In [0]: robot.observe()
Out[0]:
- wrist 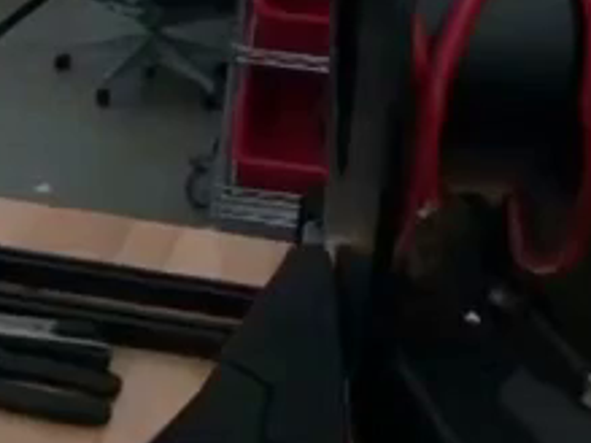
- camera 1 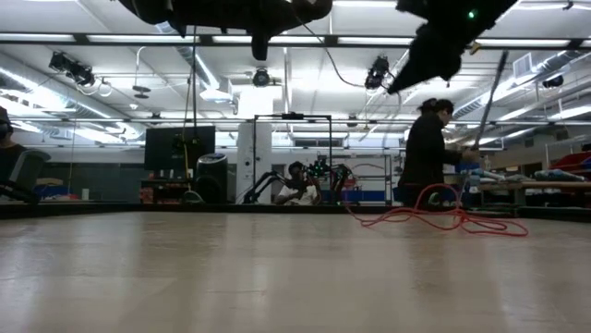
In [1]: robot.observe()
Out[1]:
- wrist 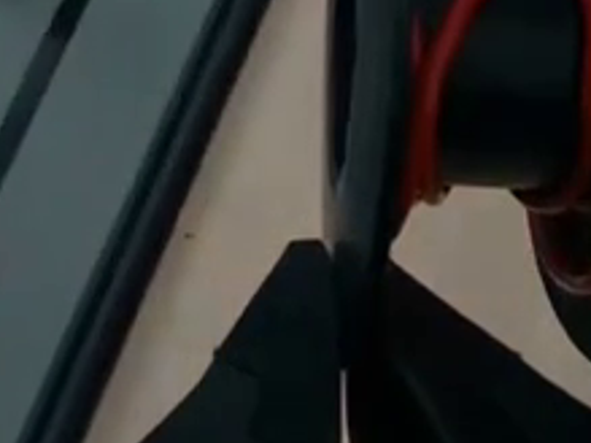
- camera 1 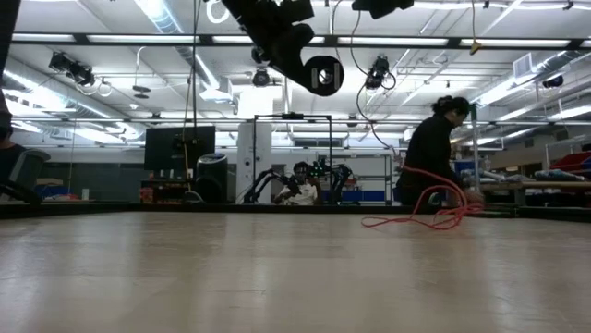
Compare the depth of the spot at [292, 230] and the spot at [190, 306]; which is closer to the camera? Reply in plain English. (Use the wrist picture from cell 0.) From the camera's viewpoint, the closer of the spot at [292, 230] and the spot at [190, 306] is the spot at [190, 306].
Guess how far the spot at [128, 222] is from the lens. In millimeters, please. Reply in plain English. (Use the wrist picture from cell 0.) Measured from the camera, the spot at [128, 222] is 780 mm away.
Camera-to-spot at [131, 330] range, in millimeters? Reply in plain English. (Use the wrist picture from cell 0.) The spot at [131, 330] is at a depth of 627 mm.
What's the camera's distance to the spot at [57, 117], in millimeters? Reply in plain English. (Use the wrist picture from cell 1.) The spot at [57, 117] lies at roughly 1575 mm from the camera.
